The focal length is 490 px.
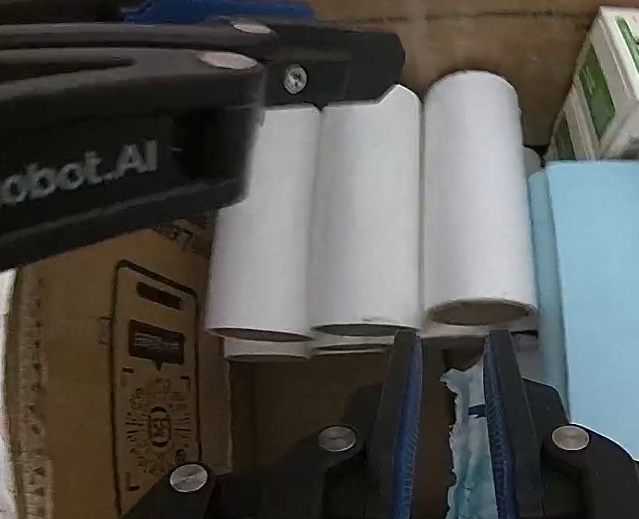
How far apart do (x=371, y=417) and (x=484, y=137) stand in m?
0.15

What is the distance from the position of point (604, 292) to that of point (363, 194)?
0.358ft

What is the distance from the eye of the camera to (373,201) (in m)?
0.21

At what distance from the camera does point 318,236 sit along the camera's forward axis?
0.21 m

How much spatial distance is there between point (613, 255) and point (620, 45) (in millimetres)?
91

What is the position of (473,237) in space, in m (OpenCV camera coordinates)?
(0.061, -0.008, 0.187)

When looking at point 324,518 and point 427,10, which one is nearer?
point 324,518

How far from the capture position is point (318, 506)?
0.07 meters

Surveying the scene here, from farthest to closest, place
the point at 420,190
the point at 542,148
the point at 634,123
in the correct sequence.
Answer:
the point at 542,148 → the point at 420,190 → the point at 634,123

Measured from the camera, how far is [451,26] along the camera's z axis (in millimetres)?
191

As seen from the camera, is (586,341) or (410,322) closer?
(586,341)

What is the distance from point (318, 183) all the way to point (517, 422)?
0.16 metres

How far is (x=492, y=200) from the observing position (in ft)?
0.62

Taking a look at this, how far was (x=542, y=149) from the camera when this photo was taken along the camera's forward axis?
25.7 cm

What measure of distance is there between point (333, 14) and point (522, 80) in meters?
0.10

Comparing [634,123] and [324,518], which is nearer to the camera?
[324,518]

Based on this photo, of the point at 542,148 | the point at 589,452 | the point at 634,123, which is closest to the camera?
the point at 589,452

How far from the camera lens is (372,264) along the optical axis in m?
0.20

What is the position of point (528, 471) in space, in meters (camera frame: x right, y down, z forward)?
(0.032, 0.036, 0.070)

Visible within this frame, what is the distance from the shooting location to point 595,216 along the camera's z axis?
177mm

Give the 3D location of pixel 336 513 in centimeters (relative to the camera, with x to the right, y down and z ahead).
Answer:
(0.0, 4.2, 7.4)

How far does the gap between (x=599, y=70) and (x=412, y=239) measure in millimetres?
114

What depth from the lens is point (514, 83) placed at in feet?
0.71
